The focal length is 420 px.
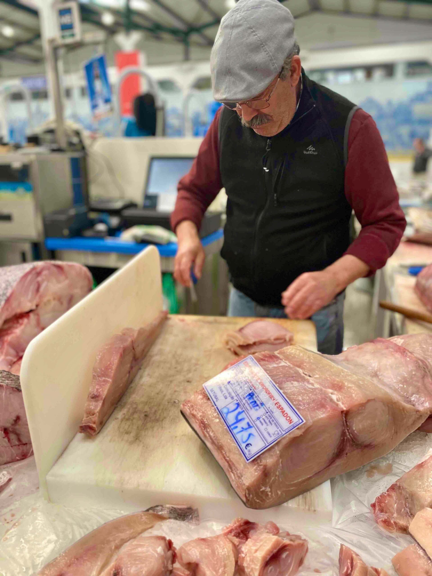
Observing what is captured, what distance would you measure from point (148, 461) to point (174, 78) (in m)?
11.8

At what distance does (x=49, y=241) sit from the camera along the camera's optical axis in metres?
3.27

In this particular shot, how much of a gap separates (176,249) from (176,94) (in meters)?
9.67

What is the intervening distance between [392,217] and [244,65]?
0.75 m

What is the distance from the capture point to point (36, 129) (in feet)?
14.7

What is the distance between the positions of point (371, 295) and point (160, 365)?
455 centimetres

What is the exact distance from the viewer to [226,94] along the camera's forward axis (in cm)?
123

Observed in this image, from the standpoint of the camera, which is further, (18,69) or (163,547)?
(18,69)

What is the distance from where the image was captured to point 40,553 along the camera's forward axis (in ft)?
2.71

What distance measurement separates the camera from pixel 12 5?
1127cm

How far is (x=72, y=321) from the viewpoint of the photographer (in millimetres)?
1066

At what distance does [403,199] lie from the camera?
18.7 ft

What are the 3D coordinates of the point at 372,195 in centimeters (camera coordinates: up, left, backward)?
(33, -57, -151)

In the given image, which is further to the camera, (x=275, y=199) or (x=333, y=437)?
(x=275, y=199)

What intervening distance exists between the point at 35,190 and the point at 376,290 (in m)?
2.95

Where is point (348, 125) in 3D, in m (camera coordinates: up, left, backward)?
(0.58, -0.47, -1.48)

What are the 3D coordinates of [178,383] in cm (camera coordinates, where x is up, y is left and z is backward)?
(-30, 12, -130)

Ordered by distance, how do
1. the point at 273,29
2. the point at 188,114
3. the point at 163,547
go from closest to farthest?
the point at 163,547 < the point at 273,29 < the point at 188,114

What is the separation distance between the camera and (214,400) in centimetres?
99

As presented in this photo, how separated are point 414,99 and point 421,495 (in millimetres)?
10375

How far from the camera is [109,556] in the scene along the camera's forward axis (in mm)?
792

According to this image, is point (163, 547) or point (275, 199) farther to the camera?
point (275, 199)

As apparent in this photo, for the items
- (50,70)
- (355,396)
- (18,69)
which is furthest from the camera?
(18,69)
